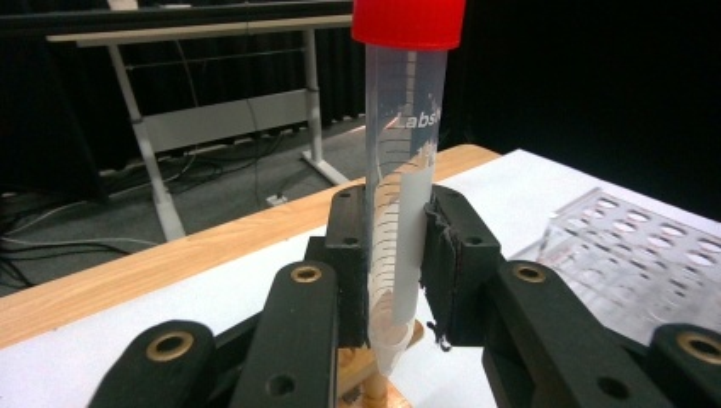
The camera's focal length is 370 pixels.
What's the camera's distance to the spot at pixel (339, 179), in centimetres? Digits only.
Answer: 175.8
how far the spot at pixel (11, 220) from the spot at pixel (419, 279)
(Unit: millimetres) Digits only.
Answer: 2010
